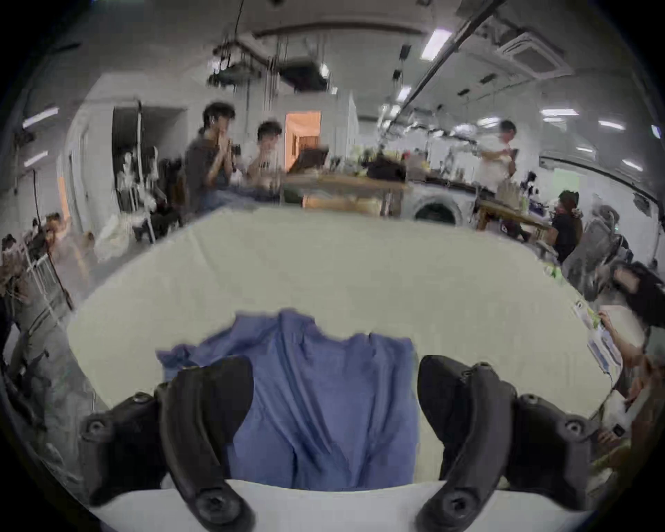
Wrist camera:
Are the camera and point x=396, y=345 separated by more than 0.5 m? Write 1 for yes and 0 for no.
0

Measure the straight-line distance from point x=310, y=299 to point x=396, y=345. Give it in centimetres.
approx. 16.1 cm

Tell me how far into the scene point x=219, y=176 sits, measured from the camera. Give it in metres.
approx. 1.144 m

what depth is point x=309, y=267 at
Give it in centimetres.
approx. 41.9 cm

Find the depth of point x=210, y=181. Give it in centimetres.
approx. 111.4 cm

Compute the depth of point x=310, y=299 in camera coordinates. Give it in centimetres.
approx. 33.8 cm

